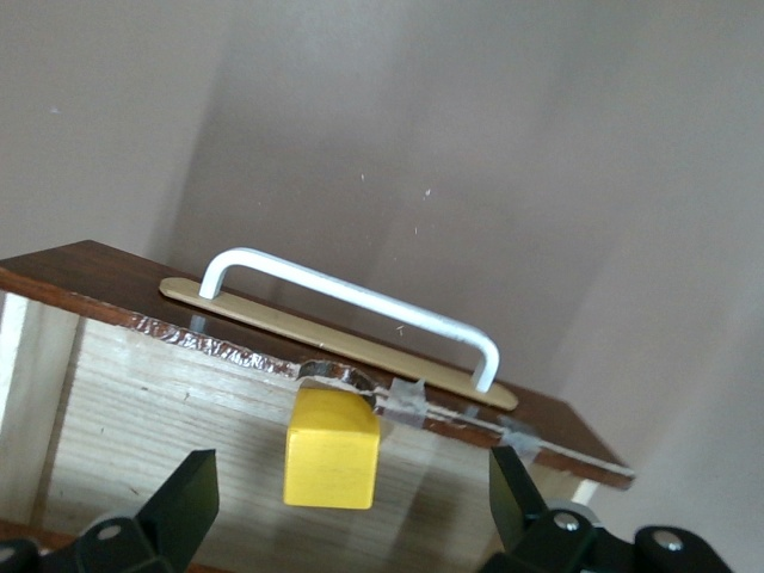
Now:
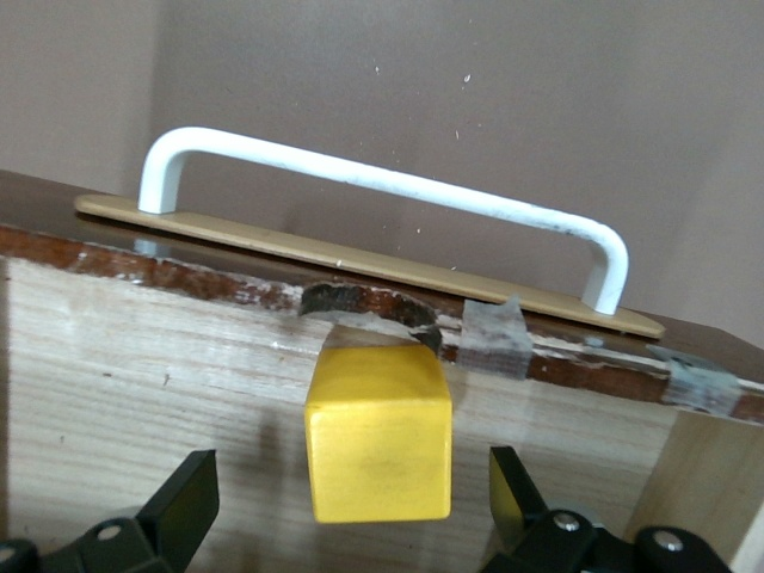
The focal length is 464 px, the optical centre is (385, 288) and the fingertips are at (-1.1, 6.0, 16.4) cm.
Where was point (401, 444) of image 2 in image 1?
[345, 459]
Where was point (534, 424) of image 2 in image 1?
[437, 453]
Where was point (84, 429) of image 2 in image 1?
[119, 424]
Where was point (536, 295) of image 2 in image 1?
[441, 374]
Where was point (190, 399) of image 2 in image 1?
[201, 411]
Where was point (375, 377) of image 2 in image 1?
[334, 414]
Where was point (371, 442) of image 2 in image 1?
[327, 456]
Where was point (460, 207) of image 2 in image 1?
[398, 317]
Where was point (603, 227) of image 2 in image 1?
[485, 339]
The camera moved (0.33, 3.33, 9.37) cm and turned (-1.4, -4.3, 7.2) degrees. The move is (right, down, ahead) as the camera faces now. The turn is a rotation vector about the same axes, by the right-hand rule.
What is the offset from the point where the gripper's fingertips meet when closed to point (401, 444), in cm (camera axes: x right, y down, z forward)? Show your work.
Same point in image 1: (345, 459)
Lens distortion: small
Without the rotation = (345, 459) rotated by (1.4, 4.3, -7.2) degrees = (401, 447)
Parallax in y = 447 − 444 = 3 px, too small to triangulate
Depth by eye ≈ 14.7 cm
Right of the camera = (x − centre x) × depth / focal length = (401 − 385) × 14.7 / 464 = 0.5 cm
Down from the camera = (y − centre y) × depth / focal length = (444 − 288) × 14.7 / 464 = 4.9 cm
Offset = (right, down, depth) − fingertips = (0.5, 4.9, 14.7) − (-1.1, 6.0, 16.4) = (1.6, -1.1, -1.7) cm
Is that point where the fingertips would close? maybe
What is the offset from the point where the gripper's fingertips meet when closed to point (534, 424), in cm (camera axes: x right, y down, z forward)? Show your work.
Same point in image 1: (437, 453)
Lens distortion: small
Without the rotation = (437, 453) rotated by (1.4, 4.3, -7.2) degrees = (492, 432)
Parallax in x = 492 − 534 = -42 px
Pixels from centre = 492 − 385 = 107 px
Depth = (focal length × move right − pixels from centre × move ahead) / parallax = (464 × 0.33 − 107 × 9.37) / (-42) = (153.12 − 1002.59) / (-42) = -849.47 / (-42) = 20.2 cm
Right of the camera = (x − centre x) × depth / focal length = (534 − 385) × 20.2 / 464 = 6.5 cm
Down from the camera = (y − centre y) × depth / focal length = (424 − 288) × 20.2 / 464 = 5.9 cm
Offset = (right, down, depth) − fingertips = (6.5, 5.9, 20.2) − (-1.1, 6.0, 16.4) = (7.6, -0.1, 3.8) cm
Is that point where the fingertips would close? no
